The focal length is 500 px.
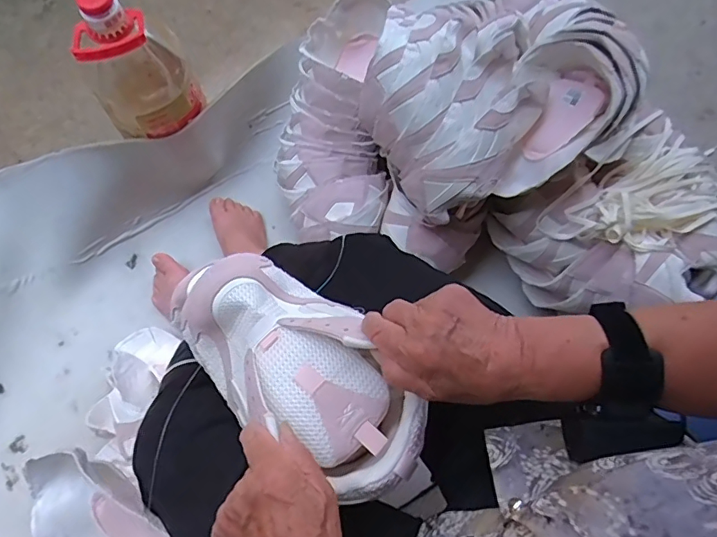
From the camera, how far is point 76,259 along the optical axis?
2.725ft

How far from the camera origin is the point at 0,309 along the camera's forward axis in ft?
2.573

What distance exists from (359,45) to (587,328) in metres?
0.659

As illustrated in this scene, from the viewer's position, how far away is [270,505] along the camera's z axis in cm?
30.0

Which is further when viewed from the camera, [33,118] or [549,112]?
[33,118]

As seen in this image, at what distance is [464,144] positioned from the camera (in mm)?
629

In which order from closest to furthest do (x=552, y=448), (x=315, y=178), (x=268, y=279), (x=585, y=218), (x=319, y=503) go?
(x=319, y=503), (x=552, y=448), (x=268, y=279), (x=585, y=218), (x=315, y=178)

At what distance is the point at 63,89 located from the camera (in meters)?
0.992

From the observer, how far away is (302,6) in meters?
1.124

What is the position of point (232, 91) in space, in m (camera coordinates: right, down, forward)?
(-0.213, -0.299, 0.843)

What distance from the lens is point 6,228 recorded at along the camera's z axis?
0.789m

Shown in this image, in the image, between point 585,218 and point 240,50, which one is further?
point 240,50

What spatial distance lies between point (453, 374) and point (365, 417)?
3.41 inches

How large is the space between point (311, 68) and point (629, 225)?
0.532m

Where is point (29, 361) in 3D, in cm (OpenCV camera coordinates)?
(-52.1, 14.7, 79.0)

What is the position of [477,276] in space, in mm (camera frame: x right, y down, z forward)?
(202, 14, 852)

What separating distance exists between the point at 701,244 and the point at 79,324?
3.172 feet

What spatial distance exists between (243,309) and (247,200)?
53.8 centimetres

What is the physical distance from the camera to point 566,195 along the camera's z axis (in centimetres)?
72.5

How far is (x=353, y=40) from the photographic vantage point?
0.820 meters

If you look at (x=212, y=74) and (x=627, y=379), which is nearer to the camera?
(x=627, y=379)

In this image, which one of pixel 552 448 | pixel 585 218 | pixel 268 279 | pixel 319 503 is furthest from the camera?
pixel 585 218

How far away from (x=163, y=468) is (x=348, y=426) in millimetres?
171
